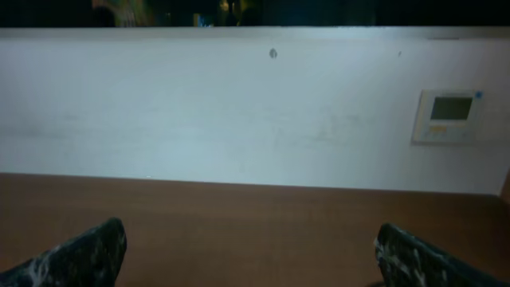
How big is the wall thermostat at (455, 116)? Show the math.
Real size ≈ 13.3 cm
Opposite edges: (417, 116), (476, 116)
Size in pixels = 476 − 417 = 59 px
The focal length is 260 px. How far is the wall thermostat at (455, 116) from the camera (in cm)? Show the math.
Distance = focal length × real size / size in pixels = 260 × 13.3 / 59 = 58.6 cm
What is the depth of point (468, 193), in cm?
66.3
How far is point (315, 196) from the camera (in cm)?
64.8
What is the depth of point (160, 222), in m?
0.547
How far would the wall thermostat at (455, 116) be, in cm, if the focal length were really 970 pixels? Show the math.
Distance = focal length × real size / size in pixels = 970 × 13.3 / 59 = 218.7 cm
